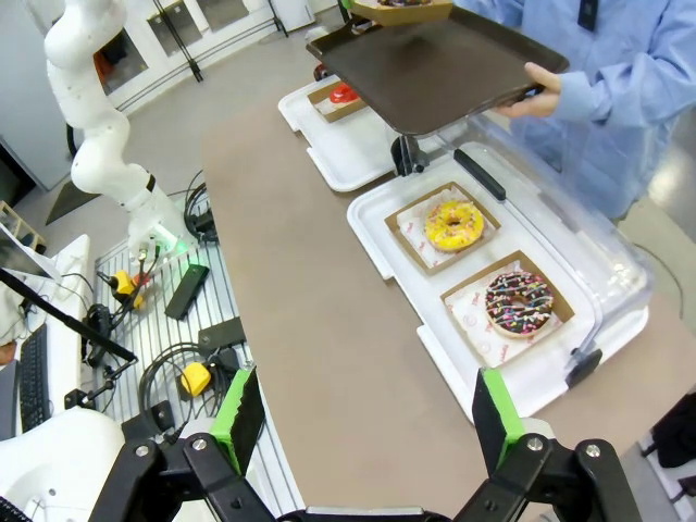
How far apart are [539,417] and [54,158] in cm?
472.6

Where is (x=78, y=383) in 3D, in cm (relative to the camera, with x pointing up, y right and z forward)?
(-28.6, -69.1, 79.6)

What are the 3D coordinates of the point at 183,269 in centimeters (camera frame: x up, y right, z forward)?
(0.1, -44.8, 97.4)

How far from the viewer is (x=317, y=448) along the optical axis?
499mm

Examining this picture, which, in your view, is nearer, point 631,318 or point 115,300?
point 631,318

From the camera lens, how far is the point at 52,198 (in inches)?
130.31

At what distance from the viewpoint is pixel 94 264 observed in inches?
43.47

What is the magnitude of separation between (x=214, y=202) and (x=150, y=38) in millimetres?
3718

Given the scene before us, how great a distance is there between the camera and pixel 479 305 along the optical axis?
1.782 feet

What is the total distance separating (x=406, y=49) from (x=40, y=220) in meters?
4.19

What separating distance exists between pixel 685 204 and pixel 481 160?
1821mm

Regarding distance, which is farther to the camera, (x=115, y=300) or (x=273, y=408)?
(x=115, y=300)

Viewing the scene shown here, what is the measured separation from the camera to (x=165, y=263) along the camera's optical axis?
1.00 metres

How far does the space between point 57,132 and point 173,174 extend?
2.08 m

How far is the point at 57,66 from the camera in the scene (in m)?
0.55

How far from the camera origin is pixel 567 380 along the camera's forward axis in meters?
0.43

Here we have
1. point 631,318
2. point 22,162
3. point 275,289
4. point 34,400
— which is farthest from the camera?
point 22,162

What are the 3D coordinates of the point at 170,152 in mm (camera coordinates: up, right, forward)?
(909, -1427, 2759)

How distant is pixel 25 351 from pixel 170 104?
3.21 m

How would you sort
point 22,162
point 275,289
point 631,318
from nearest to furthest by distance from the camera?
point 631,318 < point 275,289 < point 22,162

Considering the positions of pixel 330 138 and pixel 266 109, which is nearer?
pixel 330 138

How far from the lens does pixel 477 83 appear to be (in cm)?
47.7

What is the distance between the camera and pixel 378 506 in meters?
0.44
